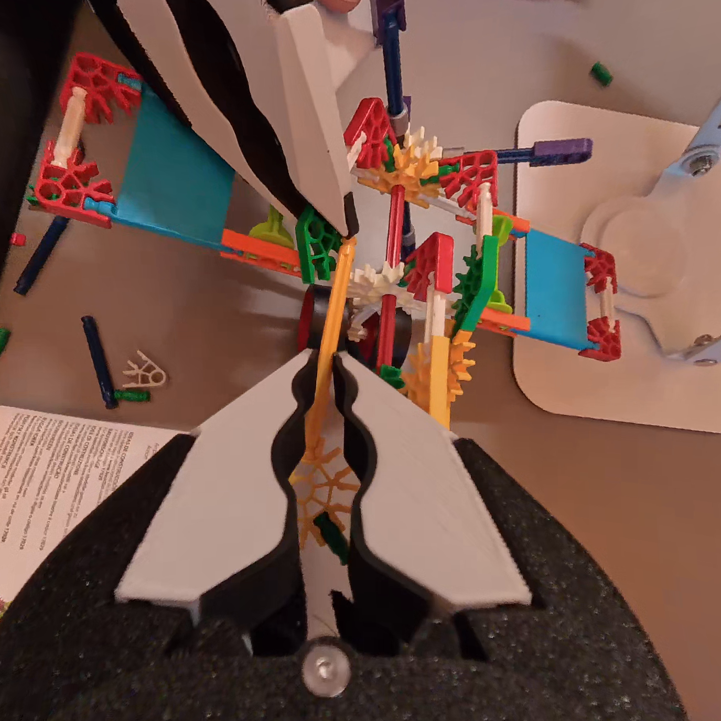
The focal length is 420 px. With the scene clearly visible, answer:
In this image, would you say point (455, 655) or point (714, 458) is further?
point (714, 458)

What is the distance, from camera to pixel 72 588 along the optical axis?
5.7cm

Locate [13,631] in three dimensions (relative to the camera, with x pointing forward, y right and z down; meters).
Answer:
(0.051, -0.049, 0.038)

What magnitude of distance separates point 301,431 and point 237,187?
8.87 inches

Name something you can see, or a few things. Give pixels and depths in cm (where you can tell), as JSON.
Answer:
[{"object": "table", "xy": [656, 525], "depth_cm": 26.6}, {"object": "instruction booklet", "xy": [7, 522], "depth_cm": 18.5}, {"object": "green connector", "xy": [317, 244], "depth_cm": 16.1}, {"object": "yellow rod", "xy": [336, 304], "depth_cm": 15.1}, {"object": "dark blue rod", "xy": [99, 361], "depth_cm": 22.5}, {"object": "construction-toy model", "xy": [415, 244]}]

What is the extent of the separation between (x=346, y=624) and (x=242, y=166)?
0.224 metres

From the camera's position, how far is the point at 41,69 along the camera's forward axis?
0.852 ft

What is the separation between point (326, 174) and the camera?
5.73 inches

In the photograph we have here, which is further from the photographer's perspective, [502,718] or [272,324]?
[272,324]

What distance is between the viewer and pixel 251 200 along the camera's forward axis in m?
0.275

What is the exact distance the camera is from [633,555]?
25.8cm

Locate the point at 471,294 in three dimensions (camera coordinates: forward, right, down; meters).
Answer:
(0.159, 0.038, -0.023)

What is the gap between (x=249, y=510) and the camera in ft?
0.240

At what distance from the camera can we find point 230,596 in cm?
6.0

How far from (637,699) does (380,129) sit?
0.174 meters

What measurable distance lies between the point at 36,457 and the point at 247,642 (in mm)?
211

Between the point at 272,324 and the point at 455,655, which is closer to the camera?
the point at 455,655

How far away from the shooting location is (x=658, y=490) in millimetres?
273
